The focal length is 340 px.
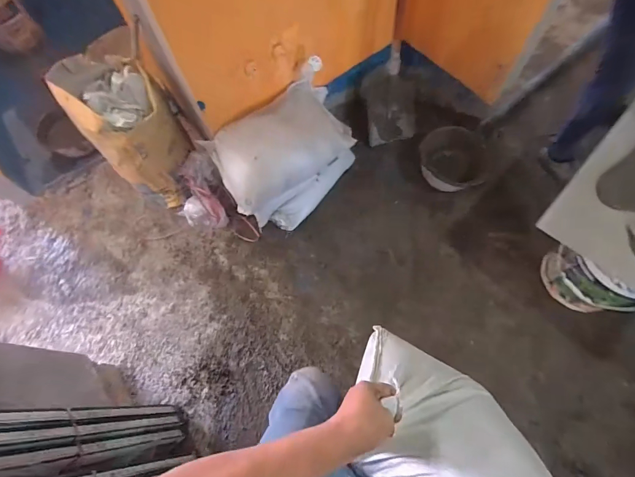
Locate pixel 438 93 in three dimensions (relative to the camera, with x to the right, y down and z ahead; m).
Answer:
(0.533, -0.642, 1.520)

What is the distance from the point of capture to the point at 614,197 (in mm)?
1045

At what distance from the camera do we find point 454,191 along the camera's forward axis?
1392mm

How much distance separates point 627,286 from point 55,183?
2228mm

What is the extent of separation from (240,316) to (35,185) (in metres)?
1.176

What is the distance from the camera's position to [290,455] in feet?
1.138

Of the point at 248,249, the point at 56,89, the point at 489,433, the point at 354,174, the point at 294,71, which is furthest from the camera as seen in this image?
the point at 354,174

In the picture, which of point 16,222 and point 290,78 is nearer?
point 290,78

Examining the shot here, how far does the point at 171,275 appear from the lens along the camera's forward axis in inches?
56.02

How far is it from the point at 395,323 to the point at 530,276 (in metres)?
0.617

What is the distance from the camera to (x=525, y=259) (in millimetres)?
1435

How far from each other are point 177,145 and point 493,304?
136.6 cm

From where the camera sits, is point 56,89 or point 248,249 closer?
point 56,89

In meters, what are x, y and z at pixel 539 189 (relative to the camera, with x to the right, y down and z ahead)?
(0.947, -0.211, 1.467)

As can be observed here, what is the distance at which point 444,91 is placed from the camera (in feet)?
4.962

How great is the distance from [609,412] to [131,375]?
1637 millimetres

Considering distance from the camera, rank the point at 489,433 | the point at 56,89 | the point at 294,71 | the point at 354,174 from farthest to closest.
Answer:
the point at 354,174
the point at 294,71
the point at 56,89
the point at 489,433

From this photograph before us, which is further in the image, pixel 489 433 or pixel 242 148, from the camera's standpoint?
pixel 242 148

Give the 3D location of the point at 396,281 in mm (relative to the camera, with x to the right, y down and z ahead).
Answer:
(307, 168, 1336)

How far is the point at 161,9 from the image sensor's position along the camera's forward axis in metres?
1.180

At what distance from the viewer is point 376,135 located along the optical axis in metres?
1.573

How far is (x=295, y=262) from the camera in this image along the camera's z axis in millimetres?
1392

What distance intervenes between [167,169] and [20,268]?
737 mm
